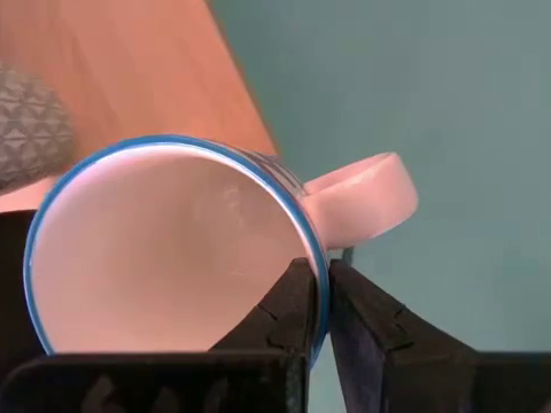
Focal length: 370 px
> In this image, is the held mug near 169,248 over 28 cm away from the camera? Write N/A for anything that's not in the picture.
No.
